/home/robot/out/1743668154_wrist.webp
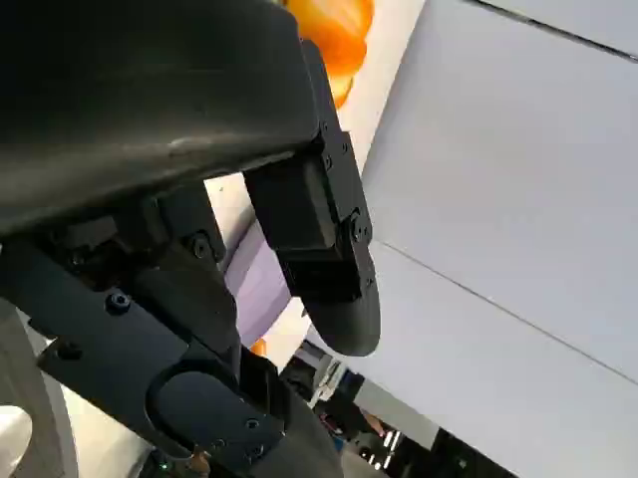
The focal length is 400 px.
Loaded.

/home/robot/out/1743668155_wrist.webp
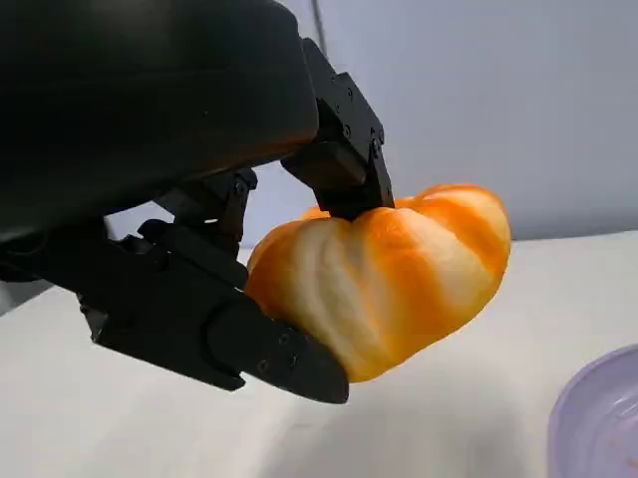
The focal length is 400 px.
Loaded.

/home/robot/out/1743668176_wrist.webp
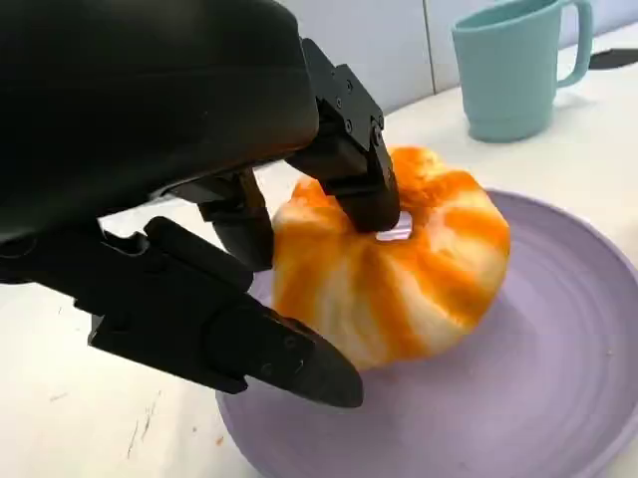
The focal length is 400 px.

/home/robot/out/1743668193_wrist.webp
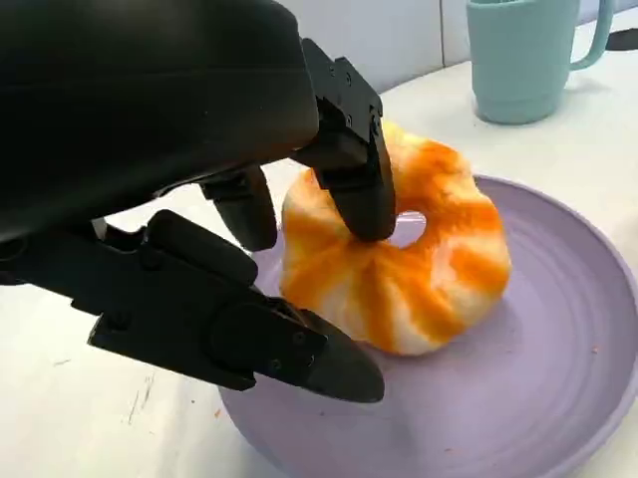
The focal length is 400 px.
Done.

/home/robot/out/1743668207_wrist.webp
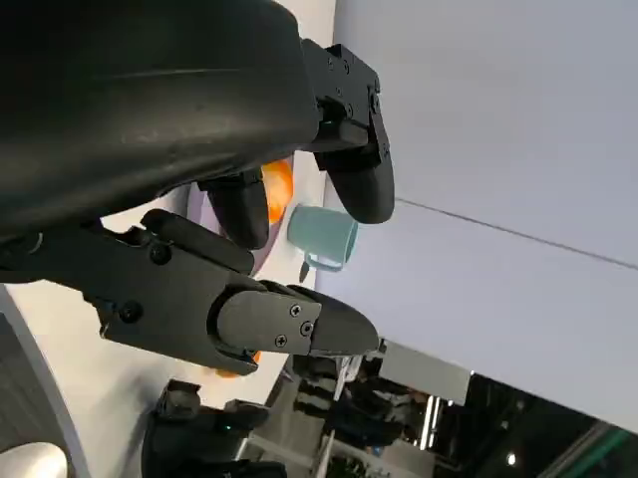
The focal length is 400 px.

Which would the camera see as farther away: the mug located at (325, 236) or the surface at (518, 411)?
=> The surface at (518, 411).
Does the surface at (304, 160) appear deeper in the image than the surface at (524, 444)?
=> No.
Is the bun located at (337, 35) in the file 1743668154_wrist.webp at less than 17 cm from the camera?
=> No.
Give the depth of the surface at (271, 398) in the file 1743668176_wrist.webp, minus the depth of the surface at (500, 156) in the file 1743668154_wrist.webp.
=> -38.2 cm.
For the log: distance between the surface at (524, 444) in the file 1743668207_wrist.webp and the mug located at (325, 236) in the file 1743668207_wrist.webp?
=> 465.2 cm.
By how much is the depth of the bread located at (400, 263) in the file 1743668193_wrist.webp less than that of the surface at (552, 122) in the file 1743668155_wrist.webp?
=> 22.7 cm.
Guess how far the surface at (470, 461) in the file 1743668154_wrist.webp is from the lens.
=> 412.7 cm.
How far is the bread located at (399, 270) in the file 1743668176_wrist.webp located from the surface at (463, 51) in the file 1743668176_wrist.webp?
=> 24.9 cm.
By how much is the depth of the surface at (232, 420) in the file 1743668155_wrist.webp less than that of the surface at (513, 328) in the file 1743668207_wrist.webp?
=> 51.2 cm.
